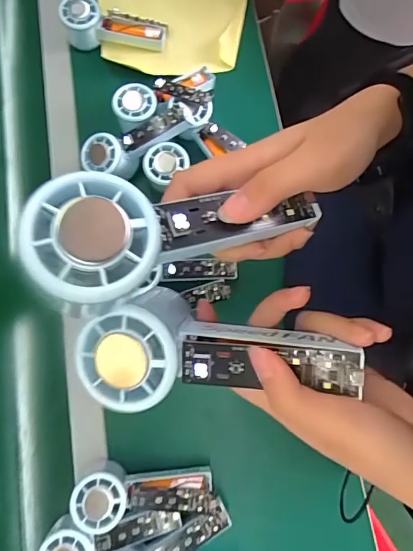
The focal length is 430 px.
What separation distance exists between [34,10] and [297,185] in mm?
663

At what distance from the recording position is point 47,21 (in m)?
0.624

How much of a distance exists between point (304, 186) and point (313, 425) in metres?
0.117

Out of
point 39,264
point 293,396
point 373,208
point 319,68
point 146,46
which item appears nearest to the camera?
point 39,264

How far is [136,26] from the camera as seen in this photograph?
58.3 centimetres

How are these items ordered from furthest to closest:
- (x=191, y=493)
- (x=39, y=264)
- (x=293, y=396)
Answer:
(x=191, y=493)
(x=293, y=396)
(x=39, y=264)

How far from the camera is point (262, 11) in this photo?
0.937m

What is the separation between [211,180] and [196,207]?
2.4 centimetres

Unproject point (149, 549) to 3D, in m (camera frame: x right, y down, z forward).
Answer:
(-0.060, 0.288, 0.506)

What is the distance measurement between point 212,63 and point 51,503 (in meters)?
0.662

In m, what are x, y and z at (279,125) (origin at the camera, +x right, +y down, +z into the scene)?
(0.110, -0.230, 0.617)

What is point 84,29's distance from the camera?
568mm

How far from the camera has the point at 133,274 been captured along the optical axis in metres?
0.184

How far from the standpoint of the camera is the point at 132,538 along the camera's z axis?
1.665 feet

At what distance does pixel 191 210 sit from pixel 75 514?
1.364 ft

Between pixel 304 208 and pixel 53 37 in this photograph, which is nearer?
pixel 304 208

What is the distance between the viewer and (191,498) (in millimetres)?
511

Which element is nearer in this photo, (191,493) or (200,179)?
(200,179)

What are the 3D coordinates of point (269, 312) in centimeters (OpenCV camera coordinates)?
(3.7, 1.9, 25.3)

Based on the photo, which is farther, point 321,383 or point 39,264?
point 321,383

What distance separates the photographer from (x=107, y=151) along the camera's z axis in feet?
1.748

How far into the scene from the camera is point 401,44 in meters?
0.642

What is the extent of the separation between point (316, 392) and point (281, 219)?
0.090 m
